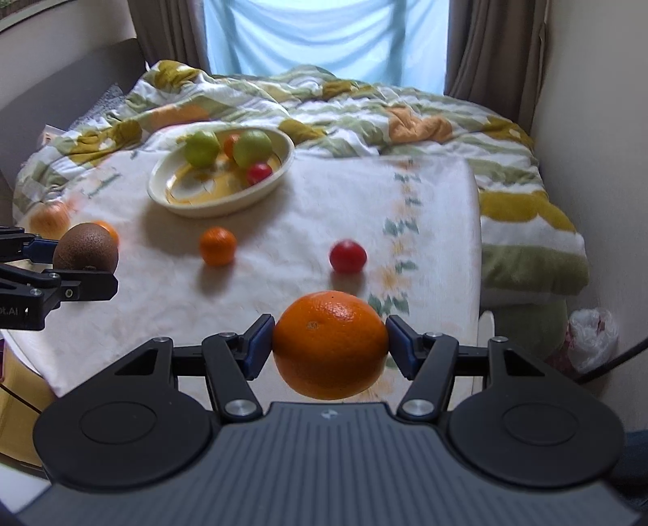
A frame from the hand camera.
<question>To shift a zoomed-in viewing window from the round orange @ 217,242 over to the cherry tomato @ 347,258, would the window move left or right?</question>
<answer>Right.</answer>
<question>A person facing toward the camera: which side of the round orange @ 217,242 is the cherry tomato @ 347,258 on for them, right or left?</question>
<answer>Left.</answer>
